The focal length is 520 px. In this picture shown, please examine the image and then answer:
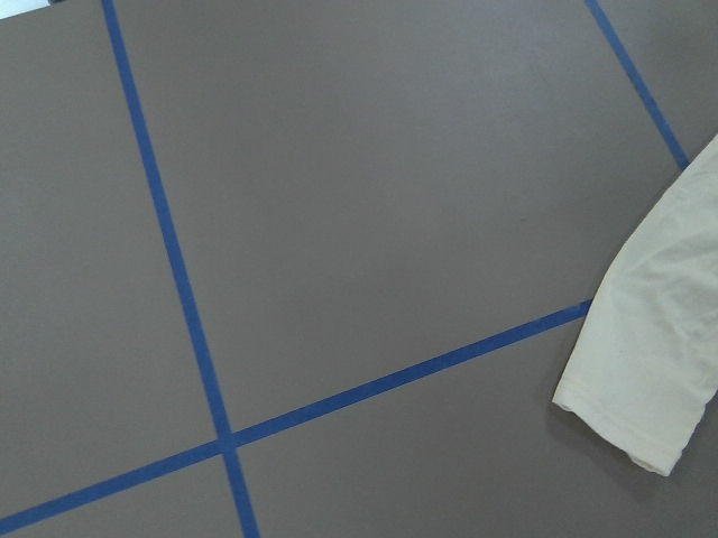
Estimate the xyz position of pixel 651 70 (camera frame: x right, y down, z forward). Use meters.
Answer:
(0.247, -0.171, 0.440)

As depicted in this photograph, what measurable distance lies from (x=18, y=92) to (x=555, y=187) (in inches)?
17.28

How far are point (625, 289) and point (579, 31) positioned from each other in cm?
22.9

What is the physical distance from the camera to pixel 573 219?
40.4cm

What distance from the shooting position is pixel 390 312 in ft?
1.251

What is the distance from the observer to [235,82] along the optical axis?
42.8 cm

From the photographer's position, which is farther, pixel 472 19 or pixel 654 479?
pixel 472 19

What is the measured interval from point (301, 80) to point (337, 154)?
0.241 feet

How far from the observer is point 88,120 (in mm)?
417

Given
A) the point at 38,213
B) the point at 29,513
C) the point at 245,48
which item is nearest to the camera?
the point at 29,513

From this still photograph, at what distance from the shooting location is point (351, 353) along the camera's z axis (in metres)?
0.373

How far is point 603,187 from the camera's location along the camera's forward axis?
41.1 centimetres

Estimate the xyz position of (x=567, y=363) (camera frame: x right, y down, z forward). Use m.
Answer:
(0.147, 0.065, 0.369)

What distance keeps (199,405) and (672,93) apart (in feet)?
1.477

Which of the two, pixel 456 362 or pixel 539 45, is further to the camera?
pixel 539 45

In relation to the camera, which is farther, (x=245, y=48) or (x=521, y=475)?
(x=245, y=48)

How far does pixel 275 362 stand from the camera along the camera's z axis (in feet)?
1.214

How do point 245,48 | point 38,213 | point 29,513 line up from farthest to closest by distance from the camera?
point 245,48, point 38,213, point 29,513

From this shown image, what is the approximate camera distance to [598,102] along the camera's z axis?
1.414ft

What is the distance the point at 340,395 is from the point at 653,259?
0.836 feet

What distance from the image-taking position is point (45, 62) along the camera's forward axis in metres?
0.430

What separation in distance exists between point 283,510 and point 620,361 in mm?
256

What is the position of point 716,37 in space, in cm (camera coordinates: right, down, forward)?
(31.0, -20.4, 45.0)
